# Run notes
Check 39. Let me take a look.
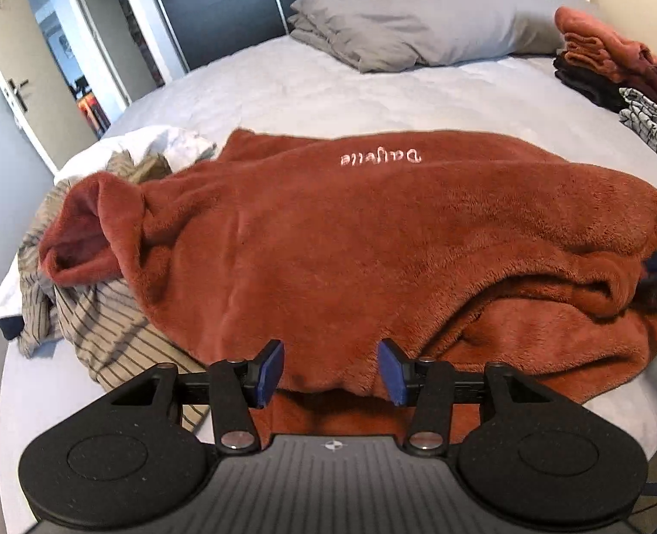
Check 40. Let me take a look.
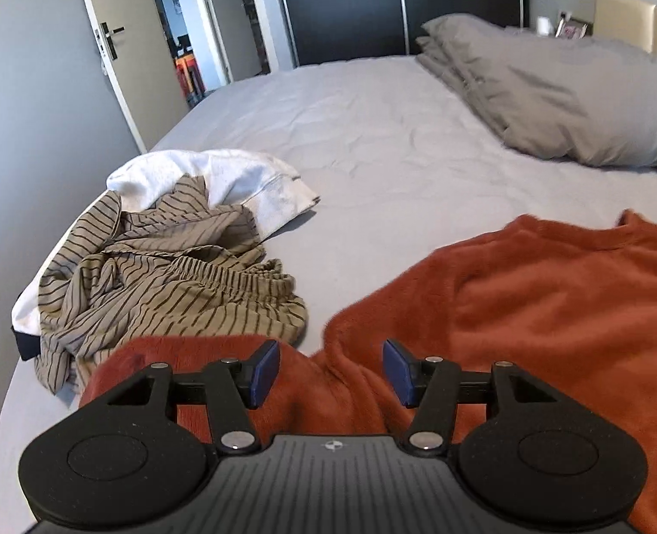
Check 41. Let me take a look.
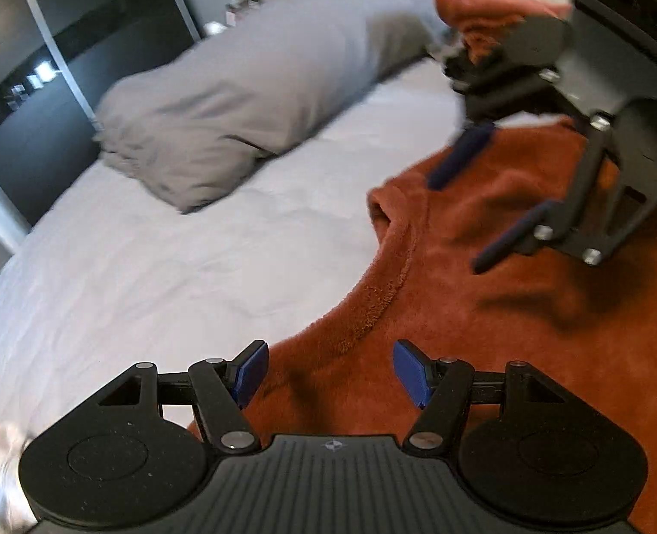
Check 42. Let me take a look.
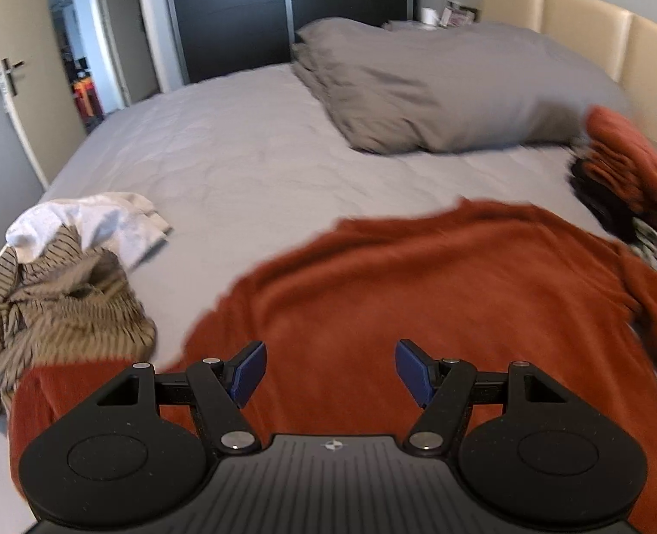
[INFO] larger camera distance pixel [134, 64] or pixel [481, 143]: Pixel [134, 64]
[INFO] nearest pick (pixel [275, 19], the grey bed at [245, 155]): The grey bed at [245, 155]
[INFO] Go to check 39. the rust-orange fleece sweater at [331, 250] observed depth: 198 millimetres
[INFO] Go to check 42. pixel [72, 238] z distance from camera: 343 millimetres
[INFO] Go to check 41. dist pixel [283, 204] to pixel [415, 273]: 188 millimetres
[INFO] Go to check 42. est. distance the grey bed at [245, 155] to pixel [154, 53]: 1730 millimetres
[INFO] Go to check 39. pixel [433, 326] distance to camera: 168 millimetres
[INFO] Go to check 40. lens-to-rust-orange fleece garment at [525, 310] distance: 251 millimetres
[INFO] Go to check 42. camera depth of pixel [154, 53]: 1491 millimetres
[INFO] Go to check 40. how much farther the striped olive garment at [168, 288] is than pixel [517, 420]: 213 millimetres
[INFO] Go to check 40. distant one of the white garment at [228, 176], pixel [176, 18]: Pixel [176, 18]
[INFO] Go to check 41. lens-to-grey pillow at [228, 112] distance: 431 millimetres
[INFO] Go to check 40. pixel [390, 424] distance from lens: 196 millimetres
